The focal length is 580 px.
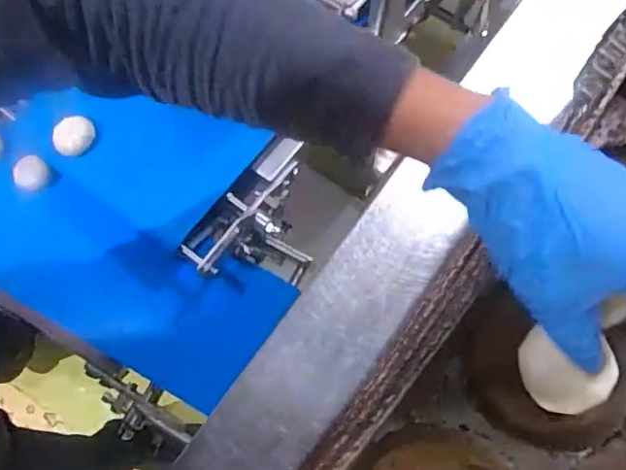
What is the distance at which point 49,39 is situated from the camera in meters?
0.28

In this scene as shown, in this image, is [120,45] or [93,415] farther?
[93,415]

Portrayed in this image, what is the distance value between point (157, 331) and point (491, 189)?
0.59 m

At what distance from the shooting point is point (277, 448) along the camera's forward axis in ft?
1.82

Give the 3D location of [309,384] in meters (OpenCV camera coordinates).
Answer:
(-0.004, 0.149, 0.577)

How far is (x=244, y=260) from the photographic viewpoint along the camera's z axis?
30.69 inches

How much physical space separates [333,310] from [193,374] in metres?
0.23

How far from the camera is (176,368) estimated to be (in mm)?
730

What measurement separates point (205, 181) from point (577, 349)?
594mm

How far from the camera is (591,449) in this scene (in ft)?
1.11

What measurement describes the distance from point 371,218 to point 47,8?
16.80 inches

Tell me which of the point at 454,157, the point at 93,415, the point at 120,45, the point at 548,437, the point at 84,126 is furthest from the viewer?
the point at 93,415

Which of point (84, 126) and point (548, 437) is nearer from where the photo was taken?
point (548, 437)

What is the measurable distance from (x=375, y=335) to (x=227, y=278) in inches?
10.07

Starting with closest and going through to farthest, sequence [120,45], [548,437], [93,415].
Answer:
[120,45]
[548,437]
[93,415]

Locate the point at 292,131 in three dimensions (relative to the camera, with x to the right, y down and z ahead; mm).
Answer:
(-11, -57, 317)

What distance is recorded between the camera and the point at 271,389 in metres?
0.58

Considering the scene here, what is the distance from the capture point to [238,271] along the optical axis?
2.544 feet

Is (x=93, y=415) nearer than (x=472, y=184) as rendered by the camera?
No

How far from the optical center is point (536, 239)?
10.29 inches

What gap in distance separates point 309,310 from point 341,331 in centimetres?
4.0

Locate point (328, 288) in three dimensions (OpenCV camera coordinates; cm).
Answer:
(1.6, 5.7, 61.3)

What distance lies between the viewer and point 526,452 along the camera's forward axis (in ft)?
1.11
